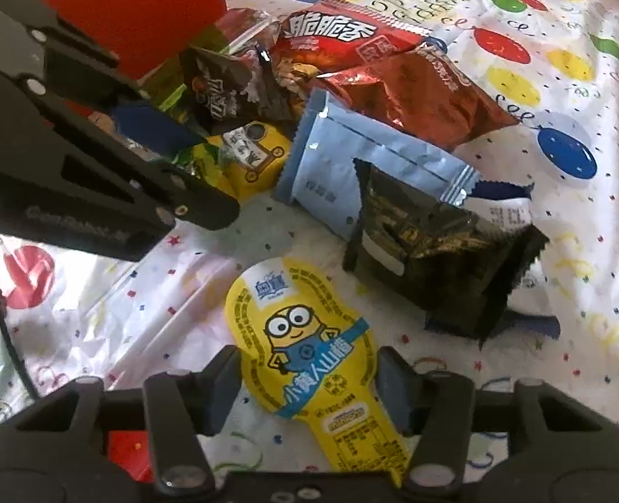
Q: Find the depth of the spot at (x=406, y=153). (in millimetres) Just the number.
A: 169
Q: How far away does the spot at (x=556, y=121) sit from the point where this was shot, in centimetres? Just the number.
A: 23.4
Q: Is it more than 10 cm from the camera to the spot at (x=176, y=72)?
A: yes
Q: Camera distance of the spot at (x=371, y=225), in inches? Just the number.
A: 6.0
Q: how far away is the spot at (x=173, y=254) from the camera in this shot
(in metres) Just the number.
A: 0.193
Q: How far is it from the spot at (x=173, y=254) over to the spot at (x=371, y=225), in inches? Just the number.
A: 3.8
